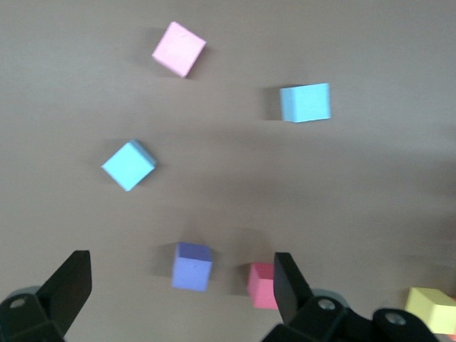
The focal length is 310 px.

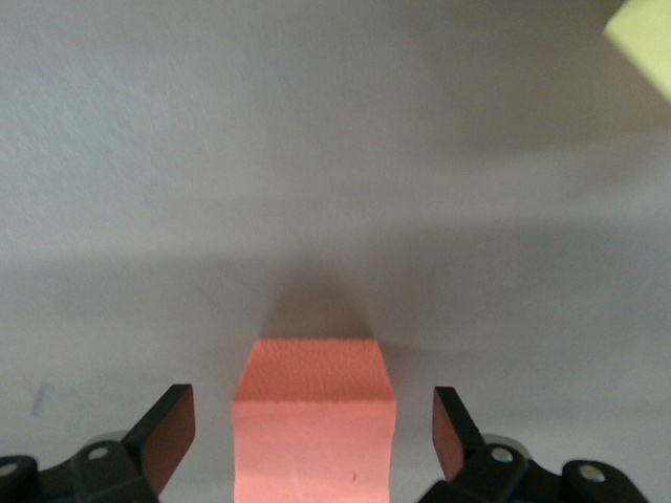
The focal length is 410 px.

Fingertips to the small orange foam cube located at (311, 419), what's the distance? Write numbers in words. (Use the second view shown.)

three centimetres

